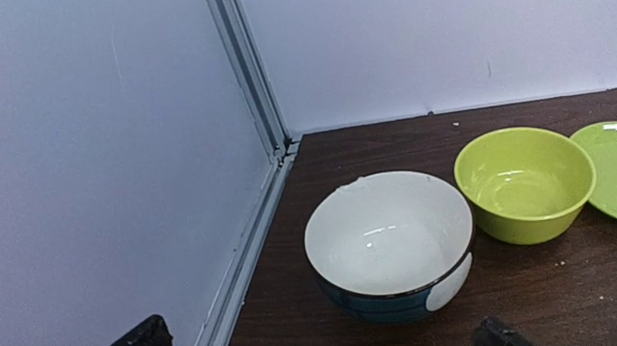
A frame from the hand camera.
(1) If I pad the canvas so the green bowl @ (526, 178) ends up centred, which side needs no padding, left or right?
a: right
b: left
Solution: b
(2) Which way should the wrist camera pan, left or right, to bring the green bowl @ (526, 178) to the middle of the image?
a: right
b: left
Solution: a
